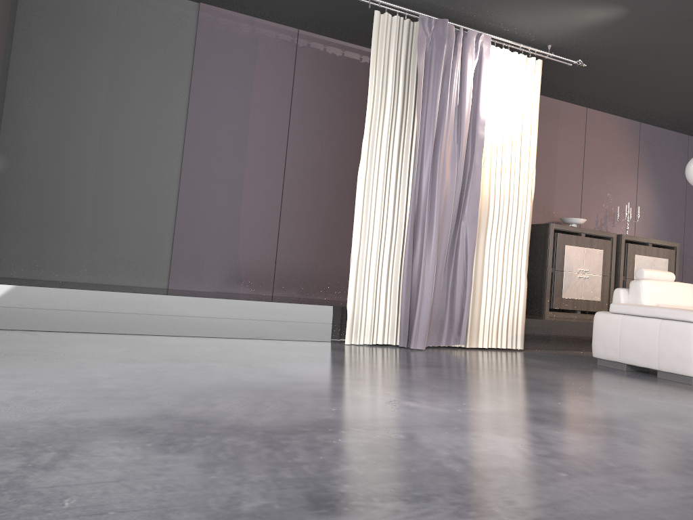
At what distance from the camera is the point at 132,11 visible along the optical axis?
17.8ft

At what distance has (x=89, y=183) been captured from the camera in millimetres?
5215

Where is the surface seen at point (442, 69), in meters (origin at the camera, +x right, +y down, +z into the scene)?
(0.83, -1.39, 5.19)

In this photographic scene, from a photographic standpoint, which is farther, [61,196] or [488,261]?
[488,261]

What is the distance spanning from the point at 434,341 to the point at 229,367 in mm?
2390

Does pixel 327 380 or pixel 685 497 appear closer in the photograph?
pixel 685 497

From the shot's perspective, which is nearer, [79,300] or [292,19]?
[79,300]

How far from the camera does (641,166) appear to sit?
8.16 meters

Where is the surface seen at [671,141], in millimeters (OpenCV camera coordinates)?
(4566, -1254, 8434)

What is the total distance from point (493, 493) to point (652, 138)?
7902mm

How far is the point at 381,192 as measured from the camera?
201 inches

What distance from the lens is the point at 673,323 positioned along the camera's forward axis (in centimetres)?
446

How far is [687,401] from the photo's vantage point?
3.54m

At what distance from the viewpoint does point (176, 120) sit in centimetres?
555

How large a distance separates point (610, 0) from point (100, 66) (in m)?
4.37

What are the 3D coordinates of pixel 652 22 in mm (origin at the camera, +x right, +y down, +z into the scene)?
(2676, -1820, 5237)

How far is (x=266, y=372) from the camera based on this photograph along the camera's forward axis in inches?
129

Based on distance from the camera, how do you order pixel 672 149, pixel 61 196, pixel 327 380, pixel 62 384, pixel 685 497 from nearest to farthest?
pixel 685 497
pixel 62 384
pixel 327 380
pixel 61 196
pixel 672 149

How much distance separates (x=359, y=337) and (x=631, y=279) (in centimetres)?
423

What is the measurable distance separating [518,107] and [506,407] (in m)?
3.65

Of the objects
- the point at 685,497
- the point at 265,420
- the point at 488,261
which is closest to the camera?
the point at 685,497

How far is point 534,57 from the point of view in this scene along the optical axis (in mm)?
5872

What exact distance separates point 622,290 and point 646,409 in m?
2.16
